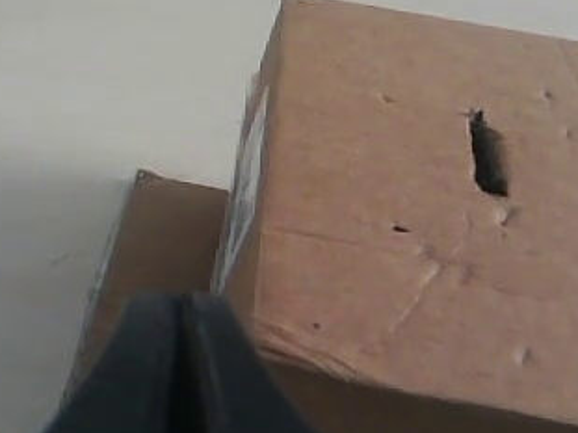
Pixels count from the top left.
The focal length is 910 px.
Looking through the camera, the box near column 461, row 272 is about 254 millimetres away.
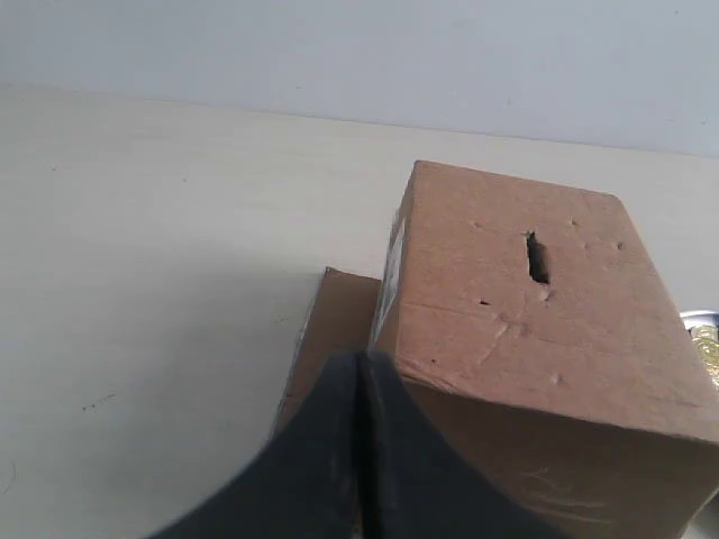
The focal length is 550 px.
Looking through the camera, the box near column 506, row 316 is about 250 millimetres away.
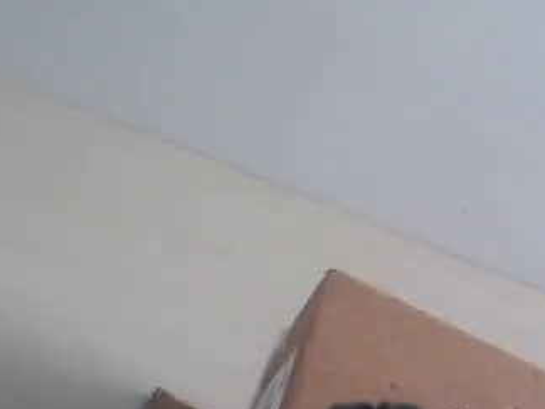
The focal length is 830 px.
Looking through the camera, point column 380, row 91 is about 667 millimetres away.
